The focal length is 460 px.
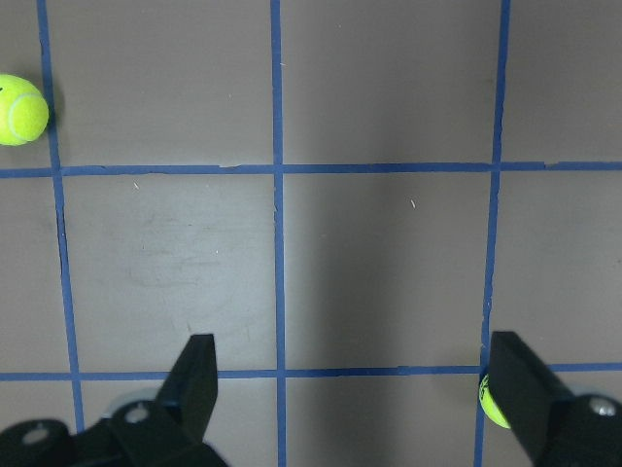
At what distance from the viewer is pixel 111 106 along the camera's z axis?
480 millimetres

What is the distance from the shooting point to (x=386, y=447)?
1.810 ft

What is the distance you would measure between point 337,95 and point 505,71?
0.595 feet

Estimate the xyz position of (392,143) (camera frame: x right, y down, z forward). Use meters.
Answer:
(0.079, -0.096, 0.494)

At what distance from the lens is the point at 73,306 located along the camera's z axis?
51.4 centimetres

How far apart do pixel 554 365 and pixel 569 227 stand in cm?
16.6

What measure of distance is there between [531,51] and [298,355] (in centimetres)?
42.1

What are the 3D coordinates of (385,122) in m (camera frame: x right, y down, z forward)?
(0.071, -0.118, 0.490)

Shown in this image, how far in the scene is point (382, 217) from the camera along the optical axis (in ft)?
1.662

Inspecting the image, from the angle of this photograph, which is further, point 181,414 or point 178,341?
point 178,341

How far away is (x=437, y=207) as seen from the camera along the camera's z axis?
1.661 ft

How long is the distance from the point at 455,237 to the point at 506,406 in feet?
1.302

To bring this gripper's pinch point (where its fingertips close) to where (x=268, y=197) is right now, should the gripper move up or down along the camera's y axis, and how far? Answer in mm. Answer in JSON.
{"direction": "up", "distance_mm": 76}

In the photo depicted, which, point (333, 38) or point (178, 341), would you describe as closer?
point (333, 38)

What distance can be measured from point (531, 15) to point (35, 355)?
66.5cm

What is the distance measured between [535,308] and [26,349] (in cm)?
59.1

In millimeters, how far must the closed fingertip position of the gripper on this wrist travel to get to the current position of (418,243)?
368

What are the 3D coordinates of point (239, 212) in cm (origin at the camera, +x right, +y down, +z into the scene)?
(-8.8, -2.1, 50.2)

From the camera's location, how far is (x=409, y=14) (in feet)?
1.552

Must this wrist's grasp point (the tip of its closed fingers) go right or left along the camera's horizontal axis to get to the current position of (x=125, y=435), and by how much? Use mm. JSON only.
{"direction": "left", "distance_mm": 50}

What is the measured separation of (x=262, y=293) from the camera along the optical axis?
51.7 cm

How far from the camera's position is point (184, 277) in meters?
0.512

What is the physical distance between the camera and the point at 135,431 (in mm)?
93

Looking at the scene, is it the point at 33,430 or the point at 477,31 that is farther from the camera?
the point at 477,31

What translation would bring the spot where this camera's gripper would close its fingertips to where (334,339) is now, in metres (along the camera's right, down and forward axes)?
(0.007, 0.086, 0.369)
